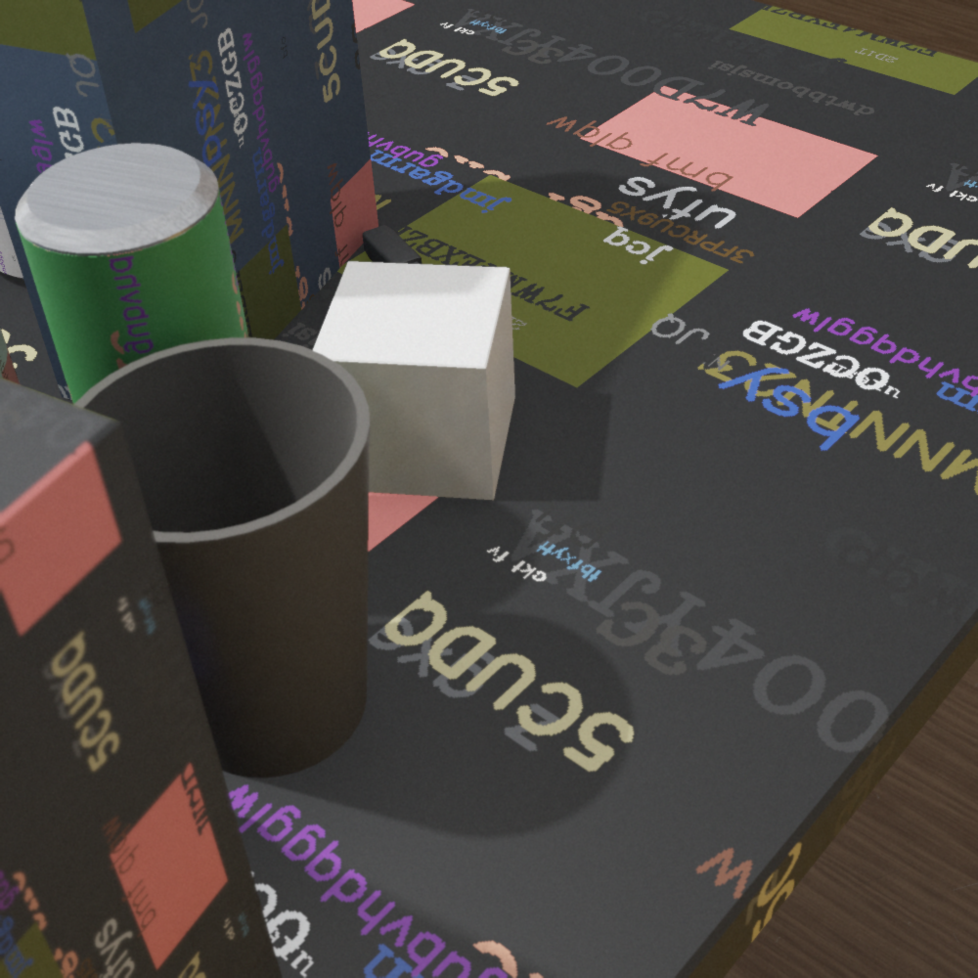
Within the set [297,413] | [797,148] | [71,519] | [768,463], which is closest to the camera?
[71,519]

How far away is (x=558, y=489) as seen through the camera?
1.523 feet

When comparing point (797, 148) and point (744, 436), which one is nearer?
point (744, 436)

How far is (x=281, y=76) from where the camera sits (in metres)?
0.494

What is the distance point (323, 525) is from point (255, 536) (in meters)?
0.019

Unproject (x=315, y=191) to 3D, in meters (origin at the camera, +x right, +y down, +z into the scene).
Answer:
(-0.068, -0.116, 0.536)

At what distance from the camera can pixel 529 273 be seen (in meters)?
0.563

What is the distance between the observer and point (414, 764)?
0.383 meters

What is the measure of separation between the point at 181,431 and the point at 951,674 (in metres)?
0.239

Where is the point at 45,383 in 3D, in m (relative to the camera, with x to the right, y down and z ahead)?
(-0.168, -0.040, 0.522)

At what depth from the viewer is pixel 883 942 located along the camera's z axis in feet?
3.903

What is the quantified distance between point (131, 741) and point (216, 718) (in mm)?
127

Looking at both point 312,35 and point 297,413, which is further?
point 312,35

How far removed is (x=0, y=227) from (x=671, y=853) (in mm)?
369

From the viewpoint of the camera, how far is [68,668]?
21.4 cm

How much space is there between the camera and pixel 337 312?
44.9 centimetres

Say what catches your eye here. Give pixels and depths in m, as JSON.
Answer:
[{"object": "cup", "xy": [274, 571], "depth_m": 0.319}]

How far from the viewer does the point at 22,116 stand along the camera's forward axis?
0.428 meters
